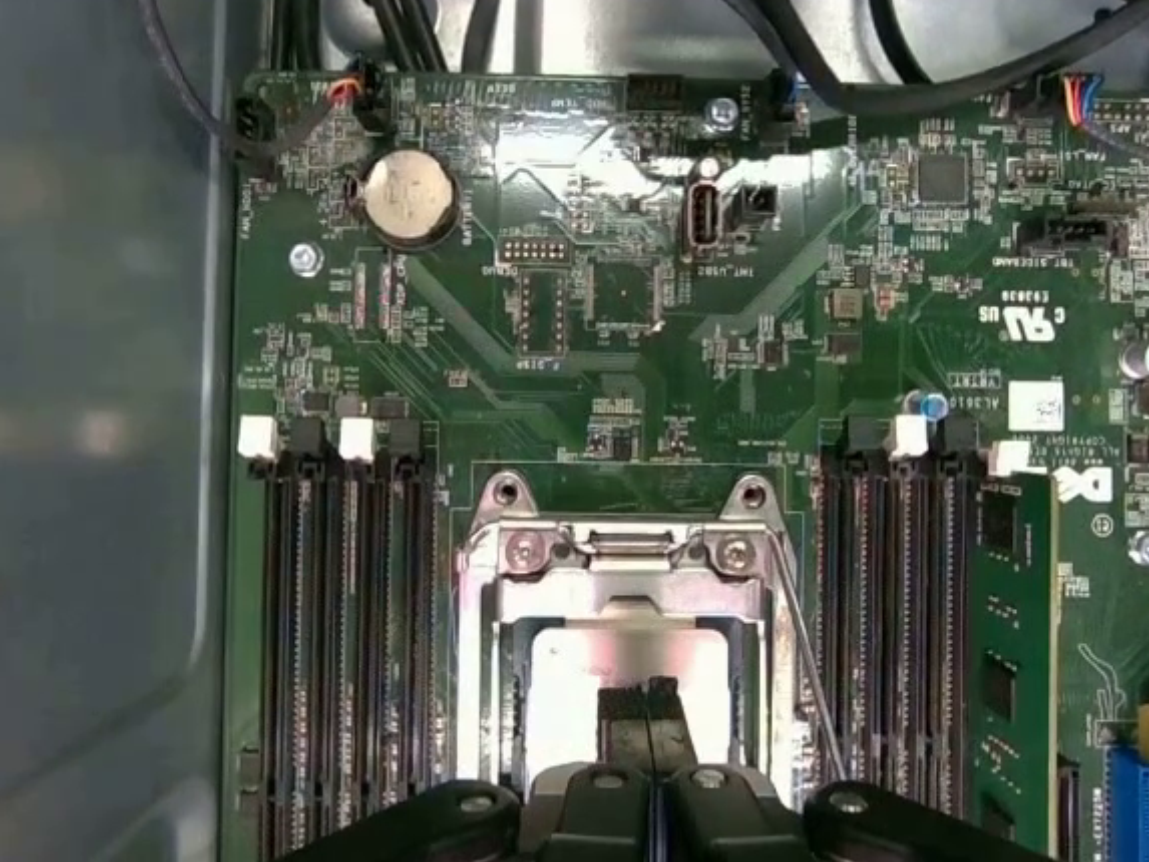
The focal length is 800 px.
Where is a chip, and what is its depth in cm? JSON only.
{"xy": [941, 171], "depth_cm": 18.5}
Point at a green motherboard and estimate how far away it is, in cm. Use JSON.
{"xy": [668, 287], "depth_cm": 18.3}
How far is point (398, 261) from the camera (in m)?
0.182
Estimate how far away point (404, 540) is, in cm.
17.7
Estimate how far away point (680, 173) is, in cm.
18.4
